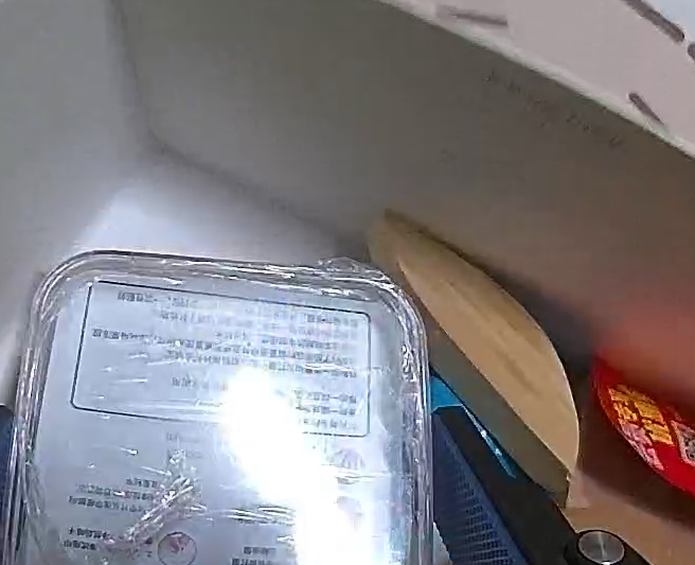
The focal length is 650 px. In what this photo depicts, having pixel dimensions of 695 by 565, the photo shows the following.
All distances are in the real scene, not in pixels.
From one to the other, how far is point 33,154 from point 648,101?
0.881ft

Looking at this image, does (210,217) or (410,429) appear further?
(210,217)

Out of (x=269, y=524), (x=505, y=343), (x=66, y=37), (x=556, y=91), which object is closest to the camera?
(x=269, y=524)

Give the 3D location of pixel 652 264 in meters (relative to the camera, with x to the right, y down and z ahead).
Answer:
(0.081, -0.004, 0.161)

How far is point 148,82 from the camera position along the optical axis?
206 mm

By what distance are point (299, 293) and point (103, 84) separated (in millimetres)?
116

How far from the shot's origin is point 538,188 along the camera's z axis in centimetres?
16.1

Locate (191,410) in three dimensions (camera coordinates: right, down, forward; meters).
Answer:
(-0.026, 0.022, 0.108)

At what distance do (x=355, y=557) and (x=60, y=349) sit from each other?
0.207 ft

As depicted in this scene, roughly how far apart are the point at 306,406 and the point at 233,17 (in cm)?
10.5

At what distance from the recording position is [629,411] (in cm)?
18.7

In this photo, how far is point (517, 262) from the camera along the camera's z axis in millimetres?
191

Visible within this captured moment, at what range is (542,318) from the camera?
0.673 feet

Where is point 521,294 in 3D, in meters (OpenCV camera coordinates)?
(0.055, 0.004, 0.202)

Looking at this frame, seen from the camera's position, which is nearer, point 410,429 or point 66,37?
point 410,429

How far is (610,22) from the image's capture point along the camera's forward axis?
301mm

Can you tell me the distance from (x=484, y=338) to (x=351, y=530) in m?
0.094

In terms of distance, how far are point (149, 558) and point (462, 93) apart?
0.119 meters

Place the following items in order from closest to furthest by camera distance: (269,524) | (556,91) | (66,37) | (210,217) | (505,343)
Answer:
(269,524) < (556,91) < (66,37) < (505,343) < (210,217)

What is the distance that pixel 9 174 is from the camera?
170mm

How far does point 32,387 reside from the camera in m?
0.103

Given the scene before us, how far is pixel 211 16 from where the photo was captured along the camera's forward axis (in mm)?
164
